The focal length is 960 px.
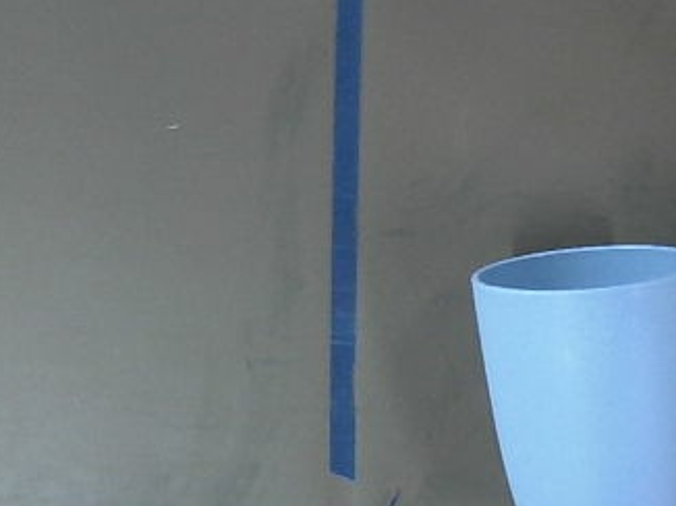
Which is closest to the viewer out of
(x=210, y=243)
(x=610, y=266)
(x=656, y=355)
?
(x=656, y=355)

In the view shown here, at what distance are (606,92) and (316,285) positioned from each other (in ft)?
0.43

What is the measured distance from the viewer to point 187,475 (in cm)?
37.7

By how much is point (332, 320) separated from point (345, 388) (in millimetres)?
27

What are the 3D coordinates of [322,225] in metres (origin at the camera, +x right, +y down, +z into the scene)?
(-0.006, -0.011, 0.369)

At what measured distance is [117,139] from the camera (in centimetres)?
37.4

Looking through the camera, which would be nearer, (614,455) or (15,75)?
(614,455)

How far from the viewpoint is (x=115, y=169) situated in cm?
37.5

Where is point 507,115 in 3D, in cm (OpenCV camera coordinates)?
(6.3, -5.2, 36.0)

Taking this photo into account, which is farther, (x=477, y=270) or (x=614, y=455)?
(x=477, y=270)

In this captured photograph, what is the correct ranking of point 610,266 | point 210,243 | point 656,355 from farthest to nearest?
point 210,243 → point 610,266 → point 656,355

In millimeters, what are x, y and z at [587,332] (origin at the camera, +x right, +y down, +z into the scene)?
(77, 25, 291)

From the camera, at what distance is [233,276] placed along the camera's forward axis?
0.37m

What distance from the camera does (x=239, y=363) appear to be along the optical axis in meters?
0.37

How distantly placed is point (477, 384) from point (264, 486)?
0.09 meters

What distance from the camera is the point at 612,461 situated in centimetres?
30.0

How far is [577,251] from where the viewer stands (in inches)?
14.05

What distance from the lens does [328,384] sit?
14.60 inches

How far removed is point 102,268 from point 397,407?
0.12m

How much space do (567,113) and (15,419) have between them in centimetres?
24.2

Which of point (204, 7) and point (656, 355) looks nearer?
point (656, 355)

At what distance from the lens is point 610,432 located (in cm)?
29.7

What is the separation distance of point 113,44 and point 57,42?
0.02 m
